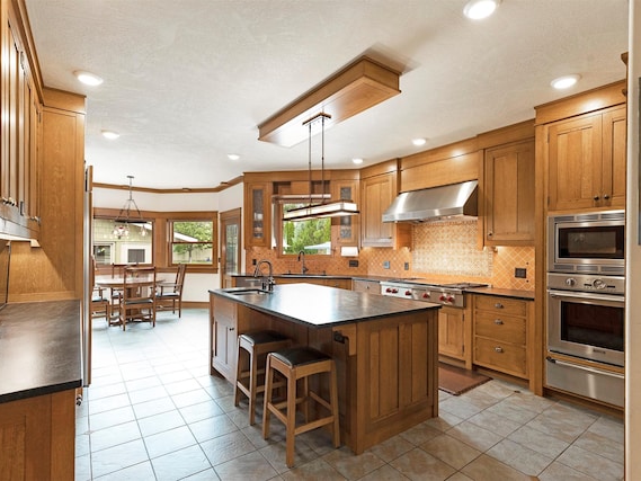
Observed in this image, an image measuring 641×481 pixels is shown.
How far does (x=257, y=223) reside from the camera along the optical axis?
5.87 meters

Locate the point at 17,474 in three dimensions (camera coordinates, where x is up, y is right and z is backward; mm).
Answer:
(-750, -970, -1129)

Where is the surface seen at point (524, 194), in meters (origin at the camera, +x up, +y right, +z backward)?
(0.46, 2.04, -3.57)

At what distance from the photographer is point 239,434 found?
2.49 meters

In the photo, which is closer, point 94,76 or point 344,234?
point 94,76

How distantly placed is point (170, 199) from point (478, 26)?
6851 millimetres

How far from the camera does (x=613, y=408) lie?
2795 millimetres

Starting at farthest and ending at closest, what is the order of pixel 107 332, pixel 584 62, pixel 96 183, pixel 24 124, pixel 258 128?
pixel 96 183 → pixel 107 332 → pixel 258 128 → pixel 584 62 → pixel 24 124

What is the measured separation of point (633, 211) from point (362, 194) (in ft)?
14.5

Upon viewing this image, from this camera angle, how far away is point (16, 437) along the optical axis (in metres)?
1.13

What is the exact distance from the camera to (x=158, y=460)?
2.19 meters

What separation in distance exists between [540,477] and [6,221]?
119 inches

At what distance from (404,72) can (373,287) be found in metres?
2.94

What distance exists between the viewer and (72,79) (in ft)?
8.68

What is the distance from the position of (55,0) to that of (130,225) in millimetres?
6156

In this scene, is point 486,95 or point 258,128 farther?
point 258,128

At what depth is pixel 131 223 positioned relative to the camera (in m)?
7.33

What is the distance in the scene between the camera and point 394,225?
16.2 feet

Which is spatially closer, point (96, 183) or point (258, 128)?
point (258, 128)

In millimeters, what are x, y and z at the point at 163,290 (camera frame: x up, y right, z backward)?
(-1034, -3276, -7395)

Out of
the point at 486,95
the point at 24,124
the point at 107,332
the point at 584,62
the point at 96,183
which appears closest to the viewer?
the point at 24,124

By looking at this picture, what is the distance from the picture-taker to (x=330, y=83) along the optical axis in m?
2.65

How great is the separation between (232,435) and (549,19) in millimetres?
3233
